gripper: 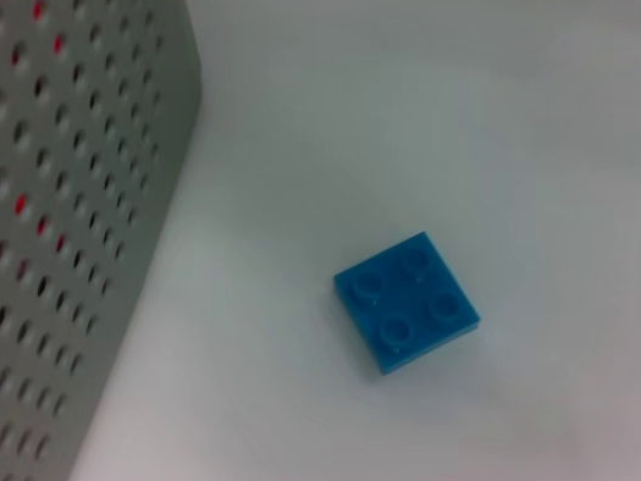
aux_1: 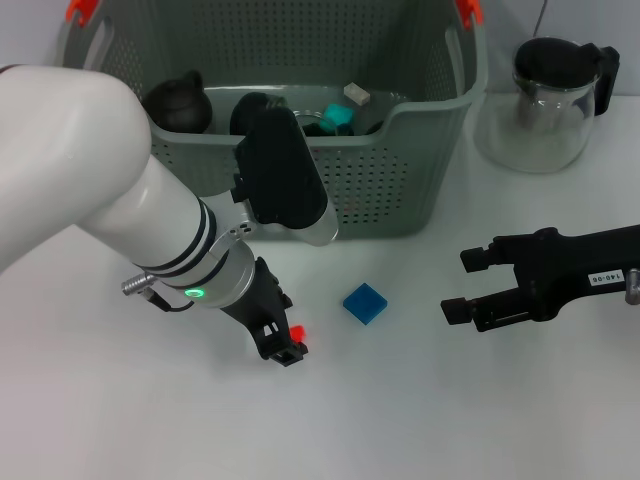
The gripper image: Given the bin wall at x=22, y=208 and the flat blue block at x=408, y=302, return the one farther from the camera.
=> The flat blue block is the more distant one.
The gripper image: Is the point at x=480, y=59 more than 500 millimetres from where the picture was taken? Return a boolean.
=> false
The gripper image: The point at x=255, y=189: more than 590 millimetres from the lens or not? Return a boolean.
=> false
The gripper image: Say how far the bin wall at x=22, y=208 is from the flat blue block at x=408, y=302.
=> Straight line: 115 millimetres.
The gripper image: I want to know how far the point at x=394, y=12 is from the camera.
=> Its depth is about 269 millimetres.
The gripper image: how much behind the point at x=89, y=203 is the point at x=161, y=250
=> It's 65 millimetres deeper.
